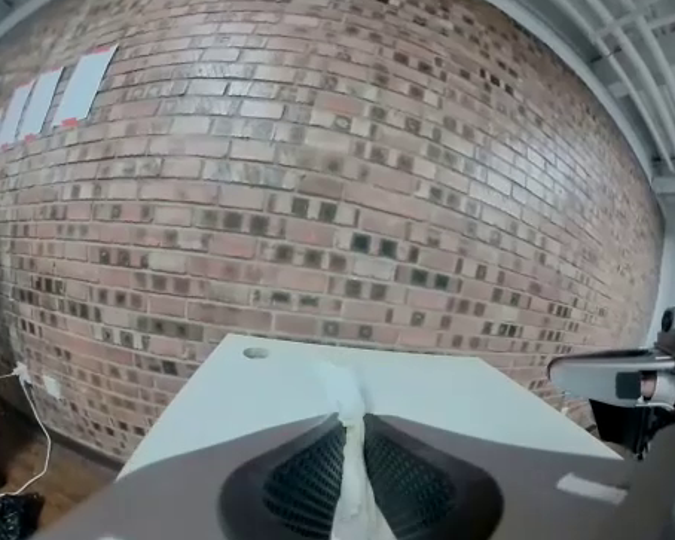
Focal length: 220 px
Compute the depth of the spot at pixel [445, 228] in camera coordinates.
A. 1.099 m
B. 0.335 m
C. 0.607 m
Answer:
C
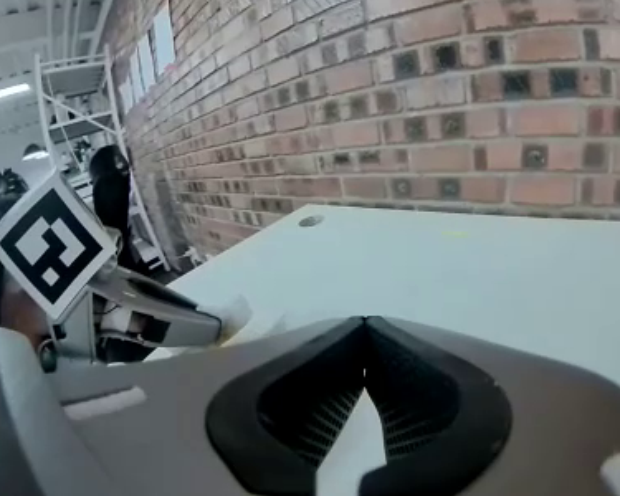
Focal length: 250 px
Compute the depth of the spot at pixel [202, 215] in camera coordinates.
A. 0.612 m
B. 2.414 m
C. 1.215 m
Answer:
C
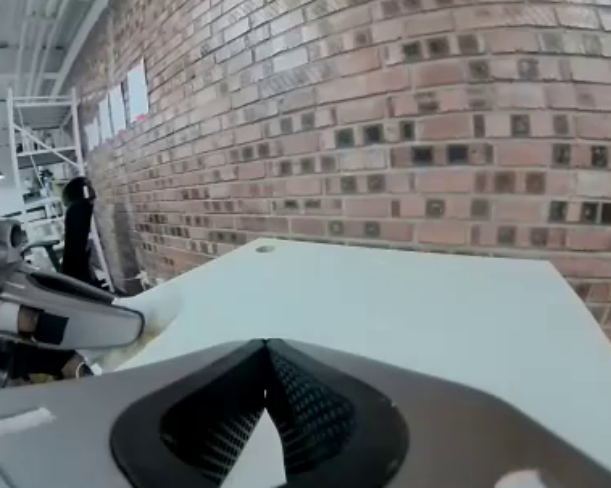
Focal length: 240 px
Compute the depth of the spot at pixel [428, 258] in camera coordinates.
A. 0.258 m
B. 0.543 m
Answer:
B
